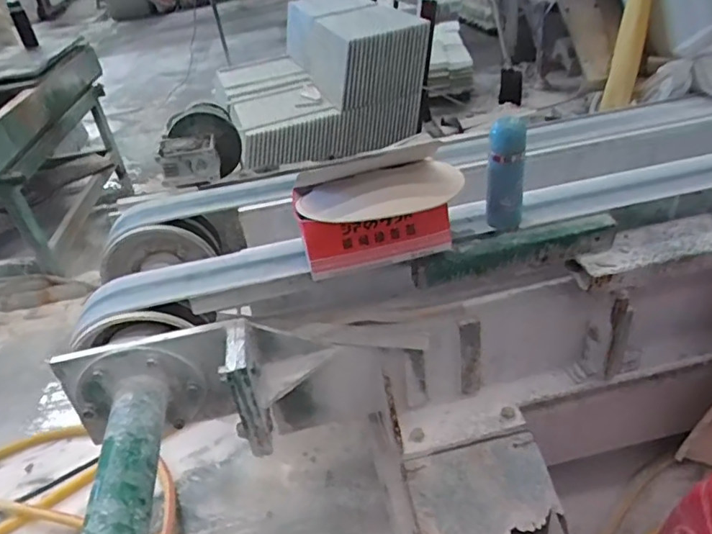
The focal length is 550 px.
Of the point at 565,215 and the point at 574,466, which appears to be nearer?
the point at 565,215

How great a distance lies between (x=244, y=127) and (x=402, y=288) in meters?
1.73

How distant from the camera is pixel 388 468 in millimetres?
1200

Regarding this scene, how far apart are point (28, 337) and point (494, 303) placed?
6.481ft

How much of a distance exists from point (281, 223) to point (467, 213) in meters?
0.43

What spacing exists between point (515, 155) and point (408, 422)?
56.4 cm

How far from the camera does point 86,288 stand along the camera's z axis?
2316 mm

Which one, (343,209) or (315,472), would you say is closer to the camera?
(343,209)

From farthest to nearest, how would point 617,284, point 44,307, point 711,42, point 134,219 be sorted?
point 44,307 > point 711,42 > point 134,219 > point 617,284

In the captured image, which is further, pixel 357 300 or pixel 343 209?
pixel 357 300

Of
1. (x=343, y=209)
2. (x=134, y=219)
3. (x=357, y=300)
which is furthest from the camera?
(x=134, y=219)

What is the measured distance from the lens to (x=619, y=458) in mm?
1419

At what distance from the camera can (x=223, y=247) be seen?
1448mm

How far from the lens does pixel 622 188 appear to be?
1.15 meters

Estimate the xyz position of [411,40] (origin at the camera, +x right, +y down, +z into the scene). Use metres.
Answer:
(0.206, -0.840, 2.048)

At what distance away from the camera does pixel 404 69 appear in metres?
2.24

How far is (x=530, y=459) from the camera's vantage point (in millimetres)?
1084

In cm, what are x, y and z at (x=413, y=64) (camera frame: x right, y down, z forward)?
(23.0, -80.9, 220.5)

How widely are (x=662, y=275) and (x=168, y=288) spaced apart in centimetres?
92.3

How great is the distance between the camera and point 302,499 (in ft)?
4.91

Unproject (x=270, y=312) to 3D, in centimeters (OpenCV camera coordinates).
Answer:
(-17.1, 9.1, 110.4)

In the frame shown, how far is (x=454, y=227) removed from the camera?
1064 millimetres

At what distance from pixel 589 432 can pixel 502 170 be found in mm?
764
